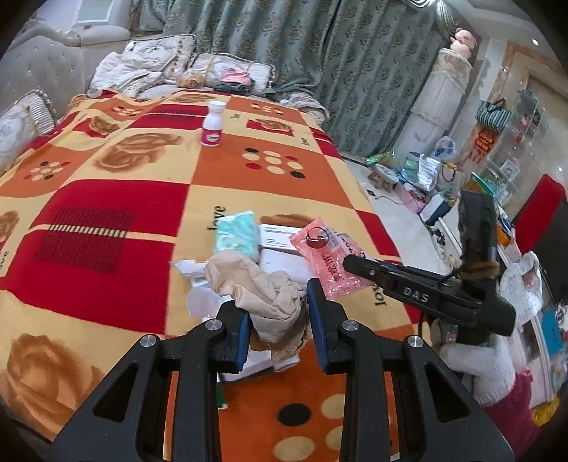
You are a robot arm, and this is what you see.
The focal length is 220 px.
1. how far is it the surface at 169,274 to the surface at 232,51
1825 mm
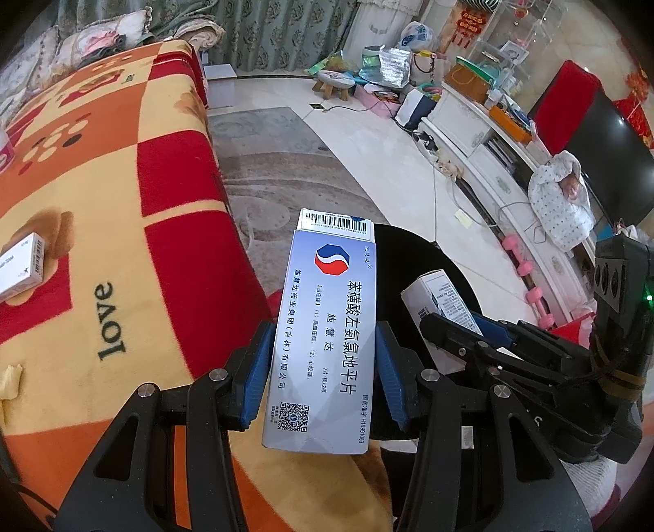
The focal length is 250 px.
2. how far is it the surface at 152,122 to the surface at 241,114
1081 mm
